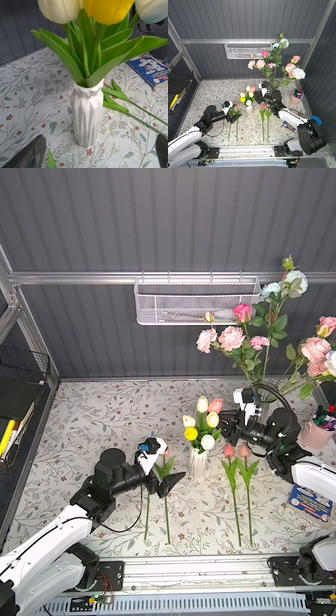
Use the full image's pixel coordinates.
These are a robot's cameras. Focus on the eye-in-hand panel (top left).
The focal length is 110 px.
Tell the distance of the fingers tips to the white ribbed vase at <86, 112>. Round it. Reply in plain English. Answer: The white ribbed vase at <86, 112> lies roughly 9 cm from the fingertips.
